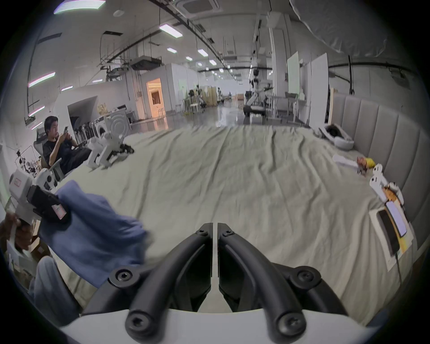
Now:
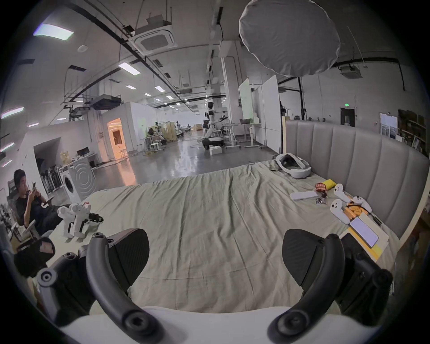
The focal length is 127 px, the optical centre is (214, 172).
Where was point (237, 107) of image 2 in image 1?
[283, 81]
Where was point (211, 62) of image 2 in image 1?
[258, 32]
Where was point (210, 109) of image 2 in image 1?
[255, 76]
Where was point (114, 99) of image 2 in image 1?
[154, 60]
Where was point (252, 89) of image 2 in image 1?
[301, 65]
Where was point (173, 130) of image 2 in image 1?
[214, 95]
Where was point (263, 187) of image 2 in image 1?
[307, 144]
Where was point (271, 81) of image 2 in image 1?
[322, 60]
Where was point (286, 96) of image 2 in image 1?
[335, 82]
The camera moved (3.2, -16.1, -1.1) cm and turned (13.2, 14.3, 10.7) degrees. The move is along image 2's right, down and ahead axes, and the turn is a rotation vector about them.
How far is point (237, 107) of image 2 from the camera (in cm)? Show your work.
In image 1: (283, 81)
Lens distortion: too large to triangulate
Depth ≈ 511.0 cm
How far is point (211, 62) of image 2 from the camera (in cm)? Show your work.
In image 1: (258, 32)
Lens distortion: too large to triangulate
Depth ≈ 481.9 cm
